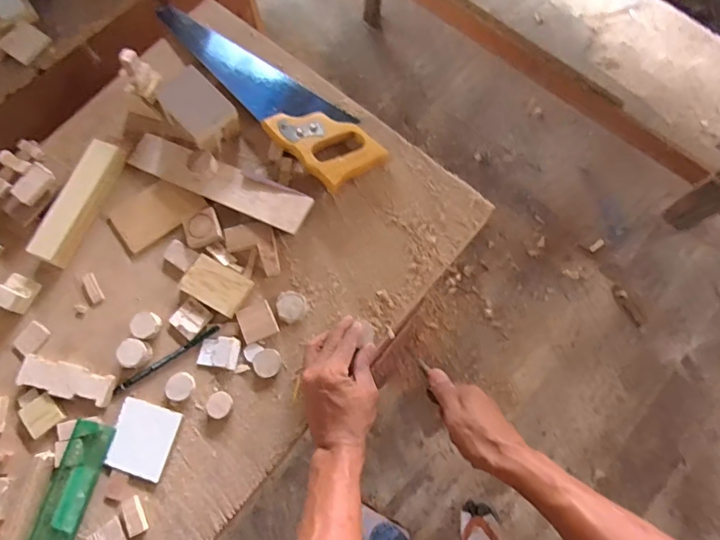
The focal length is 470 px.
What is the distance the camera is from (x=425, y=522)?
1176 mm

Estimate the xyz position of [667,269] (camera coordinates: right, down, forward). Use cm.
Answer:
(87.4, 0.0, 135.2)

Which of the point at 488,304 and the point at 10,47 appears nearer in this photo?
the point at 10,47

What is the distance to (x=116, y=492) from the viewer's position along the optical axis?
508 mm

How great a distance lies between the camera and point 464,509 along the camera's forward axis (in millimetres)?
1157

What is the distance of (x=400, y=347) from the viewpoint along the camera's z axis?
1.311 m

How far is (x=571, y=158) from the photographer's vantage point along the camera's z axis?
145.2 centimetres

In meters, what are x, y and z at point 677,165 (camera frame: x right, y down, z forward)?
(0.828, -0.273, 1.244)

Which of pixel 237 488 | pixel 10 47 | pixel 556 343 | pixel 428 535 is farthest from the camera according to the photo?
pixel 556 343

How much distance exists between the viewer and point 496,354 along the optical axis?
1303mm

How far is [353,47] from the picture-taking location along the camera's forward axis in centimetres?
154.9

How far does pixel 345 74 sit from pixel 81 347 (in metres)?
1.276

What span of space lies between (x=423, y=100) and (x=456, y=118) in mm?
124

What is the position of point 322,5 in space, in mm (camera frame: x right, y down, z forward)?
(-128, -899, 1623)

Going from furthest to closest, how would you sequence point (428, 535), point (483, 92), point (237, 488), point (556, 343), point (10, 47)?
point (483, 92), point (556, 343), point (428, 535), point (10, 47), point (237, 488)

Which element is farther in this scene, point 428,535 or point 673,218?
point 673,218

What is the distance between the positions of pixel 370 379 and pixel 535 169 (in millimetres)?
1160

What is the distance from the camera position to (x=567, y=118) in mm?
1464

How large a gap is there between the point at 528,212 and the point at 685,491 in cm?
82.9

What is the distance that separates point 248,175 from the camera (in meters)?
0.613

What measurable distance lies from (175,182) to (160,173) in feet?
0.078

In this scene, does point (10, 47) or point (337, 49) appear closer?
point (10, 47)

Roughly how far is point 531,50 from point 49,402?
1377 millimetres
